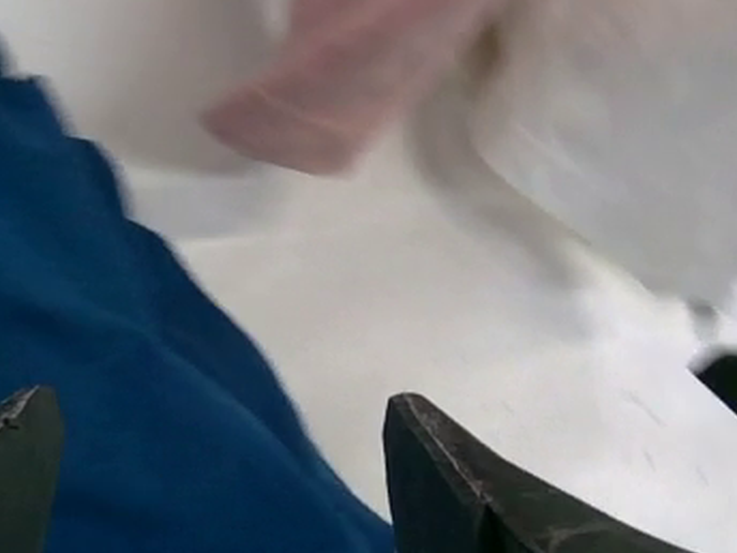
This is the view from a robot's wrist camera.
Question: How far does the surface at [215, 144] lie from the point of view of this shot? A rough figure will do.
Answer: 36 cm

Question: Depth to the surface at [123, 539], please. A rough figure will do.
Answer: 22 cm

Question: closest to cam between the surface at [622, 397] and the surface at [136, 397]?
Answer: The surface at [136, 397]

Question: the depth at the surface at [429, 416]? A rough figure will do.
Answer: 13 cm

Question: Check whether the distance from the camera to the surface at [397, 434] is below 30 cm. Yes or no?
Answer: Yes

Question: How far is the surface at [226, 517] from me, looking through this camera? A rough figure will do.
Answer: 23 cm

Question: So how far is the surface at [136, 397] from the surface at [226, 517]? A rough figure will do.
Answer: 4 cm

